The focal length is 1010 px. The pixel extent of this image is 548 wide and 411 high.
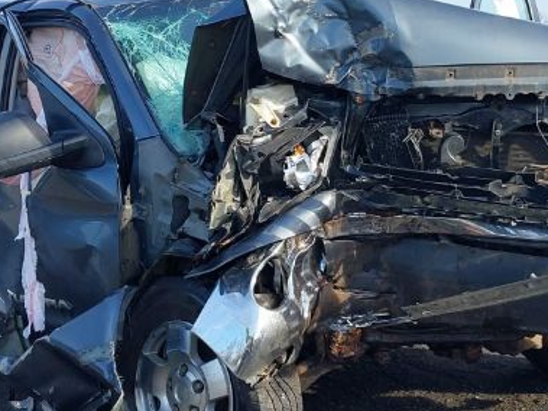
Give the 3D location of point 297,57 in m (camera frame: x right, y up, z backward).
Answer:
(0.08, 0.53, -3.64)

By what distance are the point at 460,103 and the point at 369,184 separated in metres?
0.50

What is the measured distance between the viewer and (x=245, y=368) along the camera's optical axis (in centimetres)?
342

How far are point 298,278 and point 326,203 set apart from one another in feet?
0.94

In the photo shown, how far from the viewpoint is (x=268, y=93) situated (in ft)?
12.2

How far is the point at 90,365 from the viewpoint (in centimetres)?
404

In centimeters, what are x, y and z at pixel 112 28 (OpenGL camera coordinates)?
(-68, 74, -423)

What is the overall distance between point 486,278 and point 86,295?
65.4 inches

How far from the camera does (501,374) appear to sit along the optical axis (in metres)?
5.06

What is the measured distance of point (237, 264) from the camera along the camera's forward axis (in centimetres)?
354

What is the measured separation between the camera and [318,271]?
3.62 m

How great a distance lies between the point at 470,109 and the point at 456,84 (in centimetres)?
19

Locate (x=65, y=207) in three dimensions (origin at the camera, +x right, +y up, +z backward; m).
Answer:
(-0.87, -0.01, -4.23)

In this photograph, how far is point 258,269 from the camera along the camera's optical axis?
3.47m

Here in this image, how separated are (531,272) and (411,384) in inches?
61.5

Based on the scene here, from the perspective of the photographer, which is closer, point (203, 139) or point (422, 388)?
point (203, 139)

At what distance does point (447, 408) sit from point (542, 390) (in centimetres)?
53

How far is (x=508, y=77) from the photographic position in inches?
149

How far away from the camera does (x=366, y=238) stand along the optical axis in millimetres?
3658

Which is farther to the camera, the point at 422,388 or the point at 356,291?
the point at 422,388

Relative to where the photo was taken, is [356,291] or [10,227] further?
[10,227]
